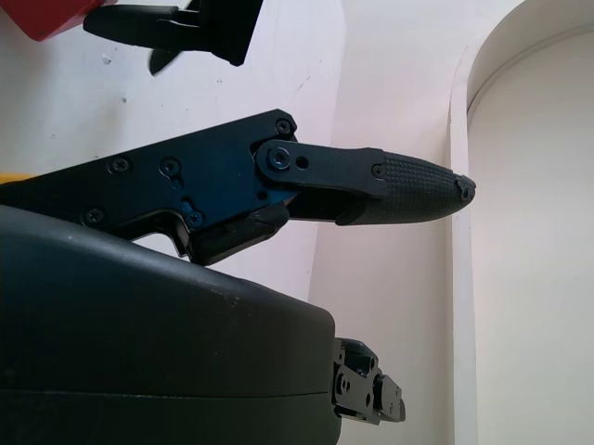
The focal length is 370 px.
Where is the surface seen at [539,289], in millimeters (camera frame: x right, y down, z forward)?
(441, 124, 679)

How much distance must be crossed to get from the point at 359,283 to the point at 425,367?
0.19m

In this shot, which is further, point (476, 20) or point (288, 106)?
point (476, 20)

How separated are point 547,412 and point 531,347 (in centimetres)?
10.3

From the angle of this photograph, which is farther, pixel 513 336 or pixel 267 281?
pixel 513 336

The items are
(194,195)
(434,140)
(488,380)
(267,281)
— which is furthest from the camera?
(434,140)

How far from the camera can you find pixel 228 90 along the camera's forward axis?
0.39m

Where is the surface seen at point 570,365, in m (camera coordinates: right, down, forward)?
(0.454, 0.243, 0.617)

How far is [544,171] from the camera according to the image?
771mm

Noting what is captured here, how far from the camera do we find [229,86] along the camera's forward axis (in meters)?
0.39

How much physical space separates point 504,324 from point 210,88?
644 millimetres

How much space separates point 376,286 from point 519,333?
0.879 feet

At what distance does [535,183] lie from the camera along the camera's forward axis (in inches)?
30.22

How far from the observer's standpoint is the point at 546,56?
887 mm

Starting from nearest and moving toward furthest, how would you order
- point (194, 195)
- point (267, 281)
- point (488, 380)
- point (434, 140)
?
point (194, 195) < point (267, 281) < point (488, 380) < point (434, 140)

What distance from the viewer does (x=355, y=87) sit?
0.86 m

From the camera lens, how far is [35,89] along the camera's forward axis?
196 mm

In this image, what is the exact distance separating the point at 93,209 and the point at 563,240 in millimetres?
835

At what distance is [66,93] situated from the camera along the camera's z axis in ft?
0.70

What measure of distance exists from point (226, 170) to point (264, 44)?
0.43m

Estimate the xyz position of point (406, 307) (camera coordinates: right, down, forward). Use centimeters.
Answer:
(19.4, 16.1, 69.9)

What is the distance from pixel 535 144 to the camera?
80.4 cm

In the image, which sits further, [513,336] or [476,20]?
[476,20]
